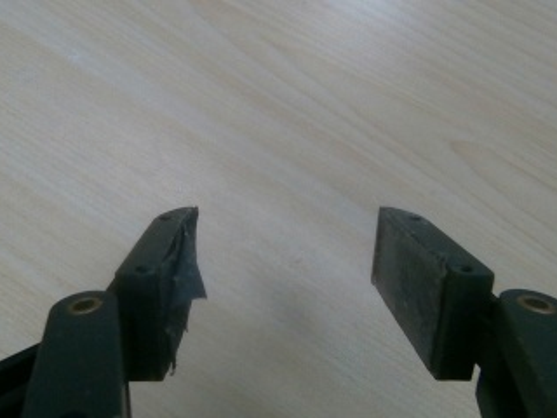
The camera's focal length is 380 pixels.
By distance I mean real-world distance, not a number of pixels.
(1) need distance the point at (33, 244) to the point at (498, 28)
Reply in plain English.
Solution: The Euclidean distance from the point at (33, 244) to the point at (498, 28) measures 9.7 in.
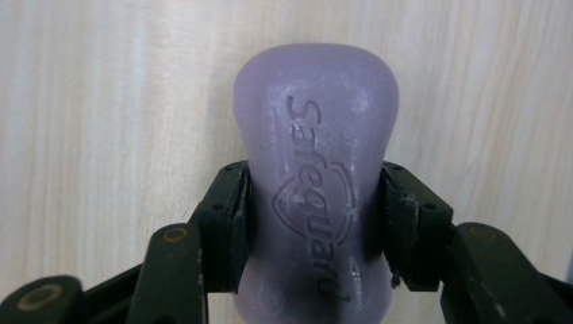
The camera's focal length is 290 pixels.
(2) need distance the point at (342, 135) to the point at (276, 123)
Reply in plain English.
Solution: The Euclidean distance from the point at (342, 135) to the point at (276, 123) measures 0.7 in.
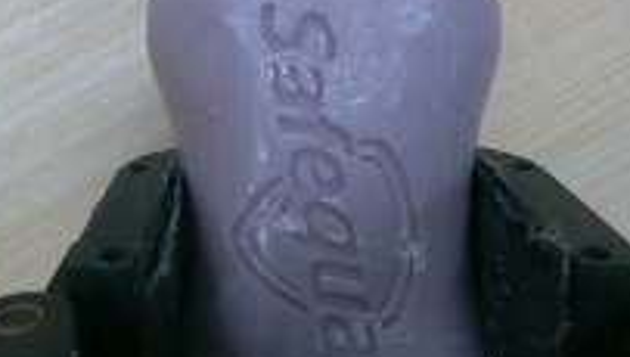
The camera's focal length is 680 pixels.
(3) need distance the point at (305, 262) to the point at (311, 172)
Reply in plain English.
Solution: The Euclidean distance from the point at (305, 262) to the point at (311, 172) measures 0.4 in.
